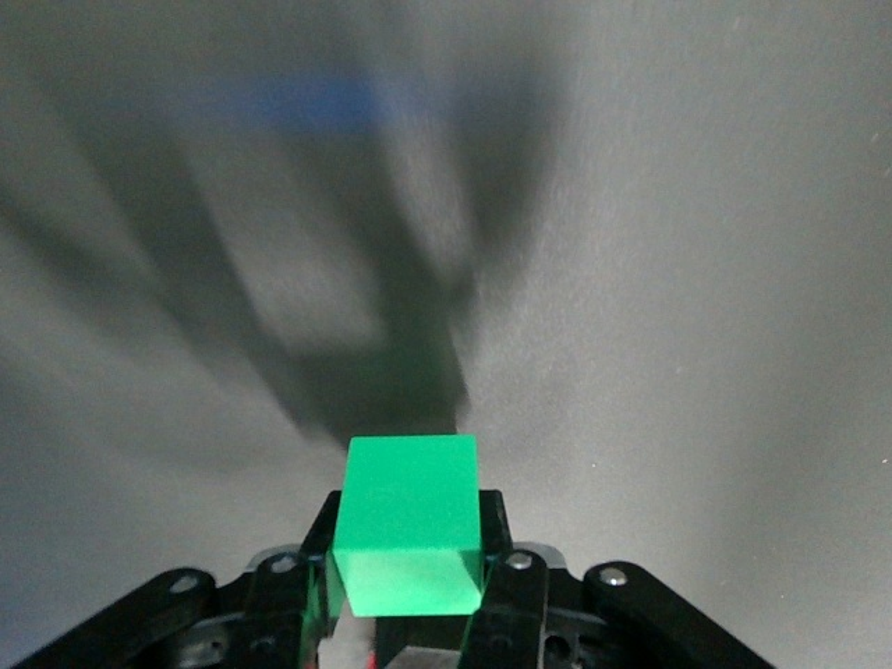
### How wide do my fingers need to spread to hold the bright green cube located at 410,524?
approximately 3.5 cm

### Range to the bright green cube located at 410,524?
approximately 13.3 cm

